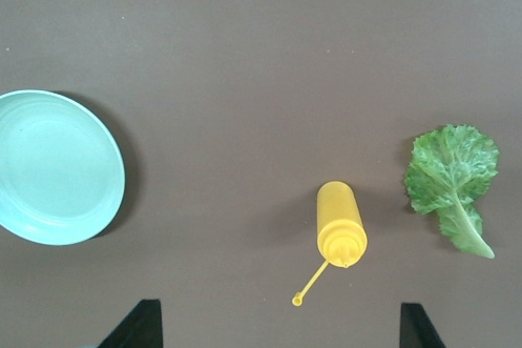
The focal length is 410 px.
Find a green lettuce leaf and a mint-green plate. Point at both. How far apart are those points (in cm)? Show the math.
Green lettuce leaf: at (452, 171), depth ≈ 49.4 cm
Mint-green plate: at (48, 169), depth ≈ 51.7 cm
Offset across the image ≈ 50.8 cm
Depth offset = 51.7 − 49.4 = 2.3 cm
Straight-line distance = √(offset across the image² + depth offset²) = √(50.8² + 2.3²) = 50.9 cm
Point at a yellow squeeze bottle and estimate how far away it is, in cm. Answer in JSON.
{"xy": [342, 238], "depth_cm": 38.1}
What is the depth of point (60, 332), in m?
0.586
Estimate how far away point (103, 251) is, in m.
0.551
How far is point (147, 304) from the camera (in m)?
0.141
